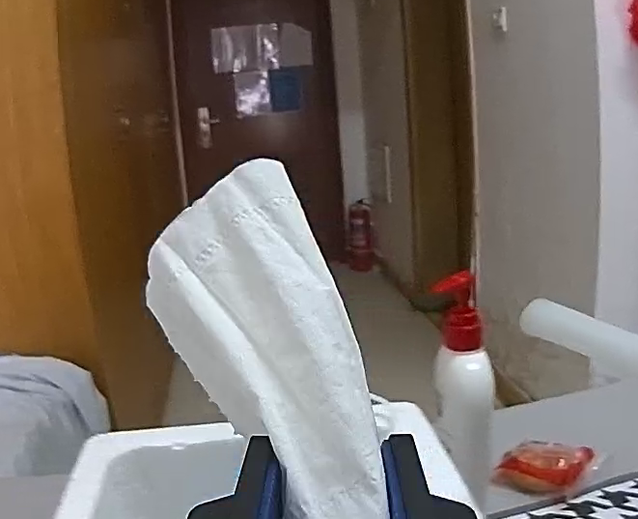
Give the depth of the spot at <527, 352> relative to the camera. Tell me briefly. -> The depth of the spot at <527, 352> is 1.88m.
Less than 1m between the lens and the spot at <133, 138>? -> no
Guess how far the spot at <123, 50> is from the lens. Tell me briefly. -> From the viewpoint of this photo, the spot at <123, 50> is 2.03m away.
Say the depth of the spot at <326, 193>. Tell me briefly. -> In this image, the depth of the spot at <326, 193> is roughly 3.98m.
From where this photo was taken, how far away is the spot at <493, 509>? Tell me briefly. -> Measured from the camera, the spot at <493, 509> is 0.44m away.
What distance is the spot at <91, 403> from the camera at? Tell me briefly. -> Looking through the camera, the spot at <91, 403> is about 1.34m away.
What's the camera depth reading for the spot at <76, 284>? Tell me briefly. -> The camera is separated from the spot at <76, 284> by 1.35m.
